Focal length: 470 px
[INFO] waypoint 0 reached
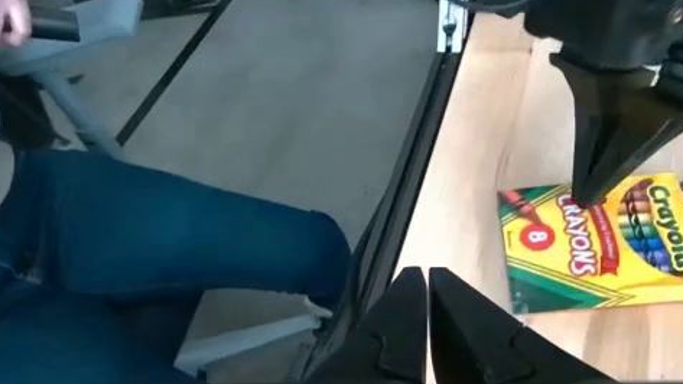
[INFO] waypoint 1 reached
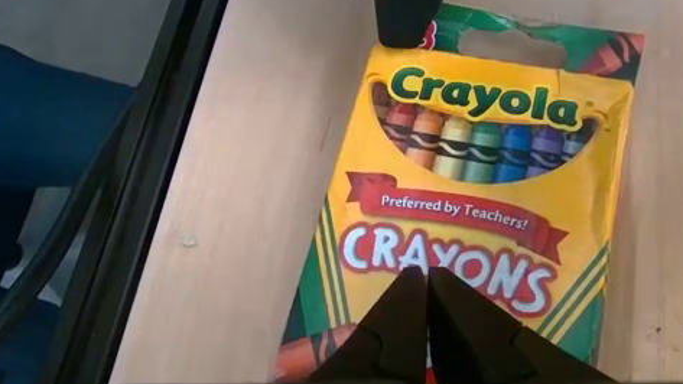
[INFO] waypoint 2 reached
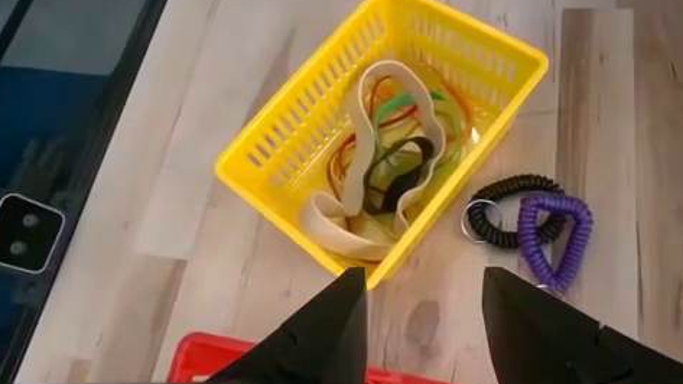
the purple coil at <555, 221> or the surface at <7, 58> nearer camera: the purple coil at <555, 221>
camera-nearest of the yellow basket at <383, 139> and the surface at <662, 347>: the surface at <662, 347>
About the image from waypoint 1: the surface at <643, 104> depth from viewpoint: 11.9 centimeters
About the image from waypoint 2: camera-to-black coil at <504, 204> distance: 26.4 centimeters
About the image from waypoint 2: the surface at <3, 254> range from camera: 29.9 centimeters
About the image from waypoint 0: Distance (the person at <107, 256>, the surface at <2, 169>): 15.6 centimeters
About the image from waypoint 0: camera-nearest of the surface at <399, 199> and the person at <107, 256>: the surface at <399, 199>
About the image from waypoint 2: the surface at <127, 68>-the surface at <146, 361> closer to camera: the surface at <146, 361>
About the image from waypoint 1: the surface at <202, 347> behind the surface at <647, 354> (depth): 2.5 centimeters
